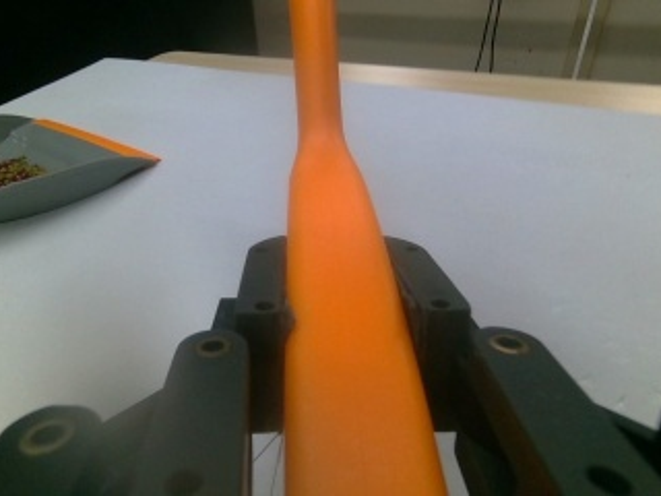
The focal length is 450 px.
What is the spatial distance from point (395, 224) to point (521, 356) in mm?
172

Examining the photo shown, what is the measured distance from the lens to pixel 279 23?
4.848 ft

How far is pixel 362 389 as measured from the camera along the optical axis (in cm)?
7.2

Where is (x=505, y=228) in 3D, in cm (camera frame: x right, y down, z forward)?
(8.5, -1.0, 22.9)

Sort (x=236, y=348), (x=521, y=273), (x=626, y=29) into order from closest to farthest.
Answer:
(x=236, y=348) → (x=521, y=273) → (x=626, y=29)

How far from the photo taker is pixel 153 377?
0.174 meters

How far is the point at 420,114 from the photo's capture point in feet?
1.100

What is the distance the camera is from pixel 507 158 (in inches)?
10.96

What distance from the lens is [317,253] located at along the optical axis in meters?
0.096

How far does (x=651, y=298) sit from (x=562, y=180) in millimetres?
88

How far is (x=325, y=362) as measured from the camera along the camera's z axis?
76 mm

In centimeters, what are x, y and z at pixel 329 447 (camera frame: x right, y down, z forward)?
(0.0, 2.9, 6.5)

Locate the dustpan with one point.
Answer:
[1,187]

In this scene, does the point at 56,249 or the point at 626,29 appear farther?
the point at 626,29

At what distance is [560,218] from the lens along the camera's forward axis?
0.232m

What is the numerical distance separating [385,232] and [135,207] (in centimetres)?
15.6

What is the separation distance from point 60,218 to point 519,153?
287 mm

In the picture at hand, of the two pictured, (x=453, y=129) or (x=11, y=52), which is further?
(x=11, y=52)
